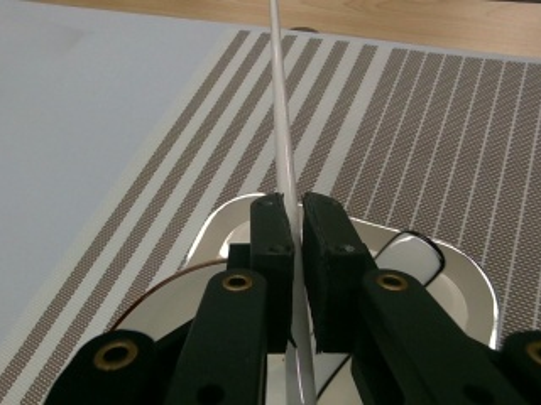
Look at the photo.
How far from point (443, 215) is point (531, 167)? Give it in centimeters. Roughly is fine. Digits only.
6
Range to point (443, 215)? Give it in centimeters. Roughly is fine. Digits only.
21
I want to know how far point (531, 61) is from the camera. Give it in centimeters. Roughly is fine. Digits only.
25
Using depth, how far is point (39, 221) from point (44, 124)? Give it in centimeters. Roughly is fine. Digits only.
11
